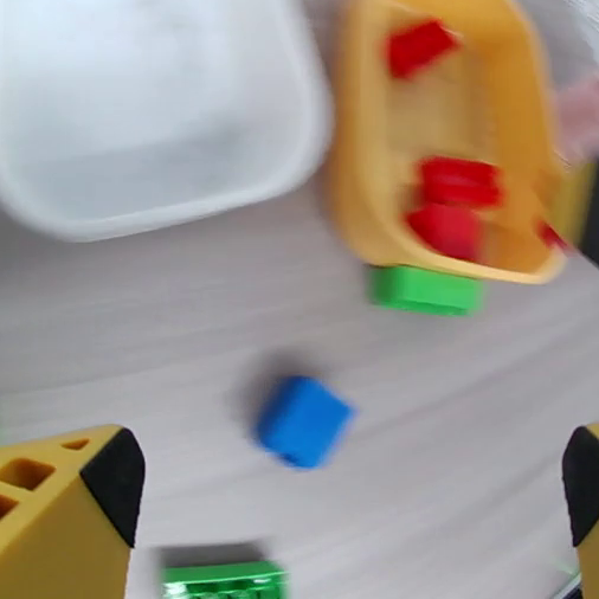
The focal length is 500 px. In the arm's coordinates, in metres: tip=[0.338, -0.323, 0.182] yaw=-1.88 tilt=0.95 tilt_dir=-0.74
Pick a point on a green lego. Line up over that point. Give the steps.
Green lego: pixel (427, 290)
Spot straight below the gripper: (166, 424)
Gap right in the image ~ 0.135 m
Gap up in the image ~ 0.080 m
Image right, in the arm's axes = (cos(yaw), sin(yaw)) = (cos(-1.88), sin(-1.88)) = (-0.304, -0.953)
Image up, in the arm's axes = (-sin(yaw), cos(yaw)) = (0.953, -0.304)
Move = gap right * image right + gap up * image up = 0.135 * (-0.304, -0.953) + 0.080 * (0.953, -0.304) = (0.035, -0.153) m
New position = tip + move = (0.338, -0.323) + (0.035, -0.153) = (0.373, -0.476) m
Distance to move = sqrt(0.035**2 + (-0.153)**2) = 0.157 m
Lined up before moving (within 0.02 m)? 0.157 >= 0.02, so no
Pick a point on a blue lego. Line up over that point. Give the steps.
Blue lego: pixel (304, 420)
Spot straight below the gripper: (166, 424)
Gap right in the image ~ 0.061 m
Gap up in the image ~ 0.007 m
Image right, in the arm's axes = (cos(yaw), sin(yaw)) = (cos(-1.88), sin(-1.88)) = (-0.304, -0.953)
Image up, in the arm's axes = (-sin(yaw), cos(yaw)) = (0.953, -0.304)
Move = gap right * image right + gap up * image up = 0.061 * (-0.304, -0.953) + 0.007 * (0.953, -0.304) = (-0.012, -0.060) m
New position = tip + move = (0.338, -0.323) + (-0.012, -0.060) = (0.326, -0.383) m
Distance to move = sqrt((-0.012)**2 + (-0.060)**2) = 0.061 m
Lined up before moving (within 0.02 m)? 0.061 >= 0.02, so no
